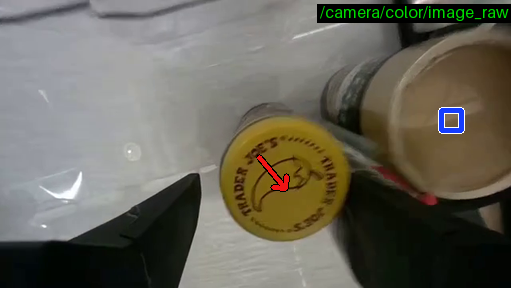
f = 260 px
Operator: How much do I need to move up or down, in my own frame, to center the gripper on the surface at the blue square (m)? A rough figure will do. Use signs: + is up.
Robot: 0.03
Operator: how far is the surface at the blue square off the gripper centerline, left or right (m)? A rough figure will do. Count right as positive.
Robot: 0.06
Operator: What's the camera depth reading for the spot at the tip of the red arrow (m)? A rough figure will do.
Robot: 0.10
